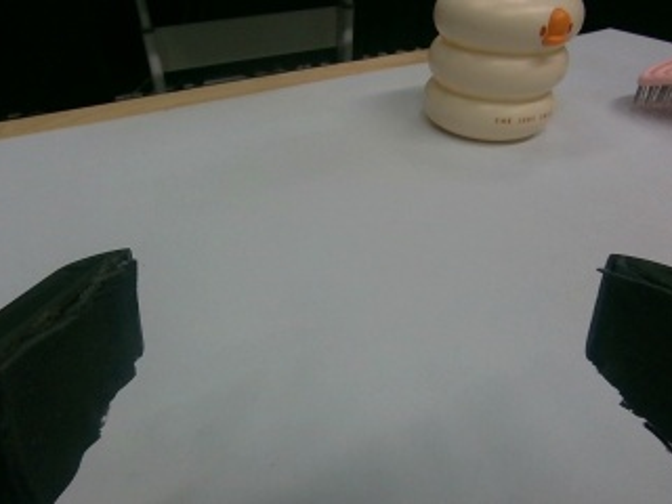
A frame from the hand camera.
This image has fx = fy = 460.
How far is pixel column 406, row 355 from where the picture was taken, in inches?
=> 7.8 inches
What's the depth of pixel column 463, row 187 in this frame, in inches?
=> 12.0 inches
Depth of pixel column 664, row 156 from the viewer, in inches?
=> 13.6 inches
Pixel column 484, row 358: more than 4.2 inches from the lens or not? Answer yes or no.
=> Yes
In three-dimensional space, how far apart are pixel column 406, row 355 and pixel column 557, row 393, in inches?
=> 2.4 inches
